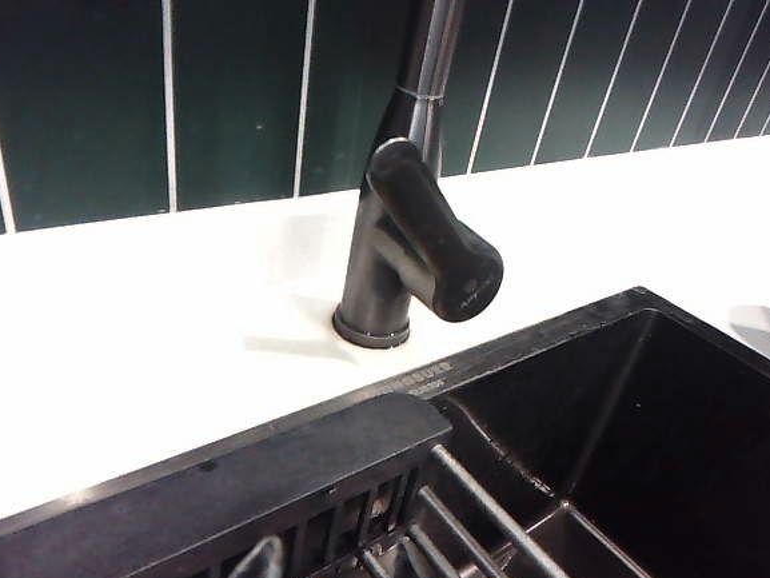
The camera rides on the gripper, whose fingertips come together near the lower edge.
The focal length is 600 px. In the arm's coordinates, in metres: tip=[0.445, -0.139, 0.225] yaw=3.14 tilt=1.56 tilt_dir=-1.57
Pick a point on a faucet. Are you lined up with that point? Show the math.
Faucet: at (421, 260)
Spot straight below the gripper: below the image
Error right in the image ~ 0.023 m
Error up in the image ~ 0.199 m
Image right, in the arm's axes = (cos(yaw), sin(yaw)) = (cos(3.14), sin(3.14)) = (-1.000, 0.002)
Image up, in the arm's axes = (-sin(yaw), cos(yaw)) = (-0.002, -1.000)
Move = error right * image right + error up * image up = 0.023 * (-1.000, 0.002) + 0.199 * (-0.002, -1.000) = (-0.023, -0.199) m
New position = tip + move = (0.445, -0.139) + (-0.023, -0.199) = (0.422, -0.338) m
Length of the move = sqrt((-0.023)**2 + (-0.199)**2) = 0.200 m
Lined up (within 0.02 m)? 0.200 >= 0.02, so no
